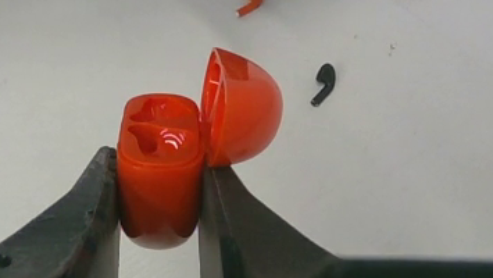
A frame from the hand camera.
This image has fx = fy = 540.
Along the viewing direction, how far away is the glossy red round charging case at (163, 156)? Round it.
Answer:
I'd say 12 centimetres.
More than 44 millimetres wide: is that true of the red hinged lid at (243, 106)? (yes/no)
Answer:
No.
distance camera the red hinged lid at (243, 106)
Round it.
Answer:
It's roughly 12 centimetres from the lens.
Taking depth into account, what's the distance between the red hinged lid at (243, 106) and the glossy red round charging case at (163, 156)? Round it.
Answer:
Approximately 2 centimetres.
